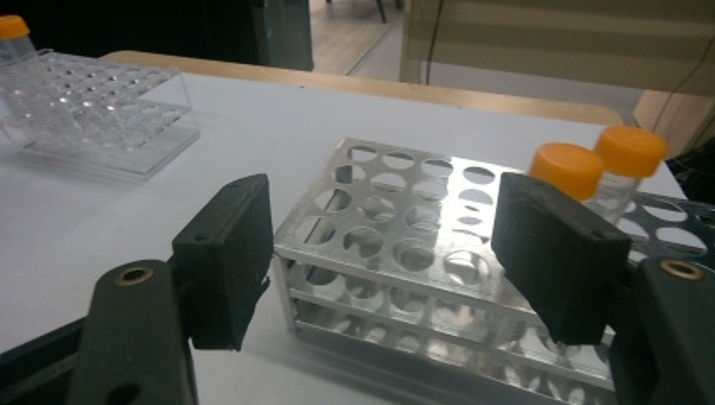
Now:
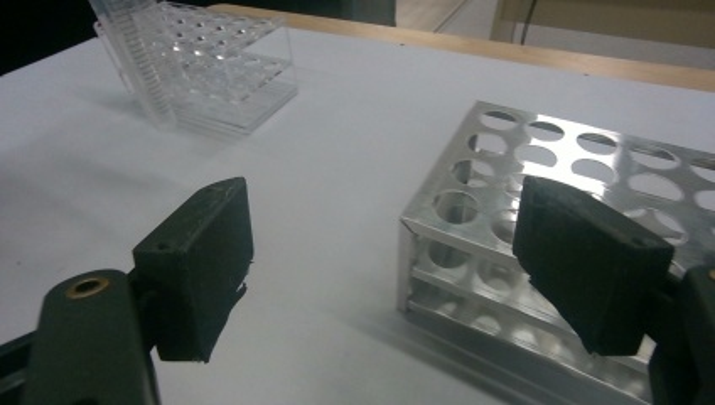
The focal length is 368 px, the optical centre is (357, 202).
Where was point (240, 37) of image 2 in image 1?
[132, 88]
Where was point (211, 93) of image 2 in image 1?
[106, 142]
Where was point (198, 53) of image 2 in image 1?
[87, 103]
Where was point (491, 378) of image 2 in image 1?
[371, 380]
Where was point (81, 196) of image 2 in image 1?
out of view
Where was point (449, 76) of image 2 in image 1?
[343, 115]
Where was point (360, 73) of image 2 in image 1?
[261, 115]
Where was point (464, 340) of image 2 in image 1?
[349, 349]
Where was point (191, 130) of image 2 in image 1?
[86, 179]
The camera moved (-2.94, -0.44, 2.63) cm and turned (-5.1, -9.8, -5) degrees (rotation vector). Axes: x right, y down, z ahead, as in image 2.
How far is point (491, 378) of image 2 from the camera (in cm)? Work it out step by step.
Match in image 1: (371, 380)
Lens distortion: small
Without the rotation = (371, 380) rotated by (5.1, 9.8, 5) degrees = (419, 347)
Disparity in x = 419 − 491 = -72 px
Pixels from centre = 419 − 357 = 62 px
Depth = (focal length × move right − pixels from centre × move ahead) / disparity = (368 × (-2.94) − 62 × 2.63) / (-72) = (-1081.92 − 163.06) / (-72) = -1244.98 / (-72) = 17.3 cm
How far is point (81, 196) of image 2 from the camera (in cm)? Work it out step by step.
Match in image 1: out of view, so can't triangulate
Depth ≈ 27.3 cm
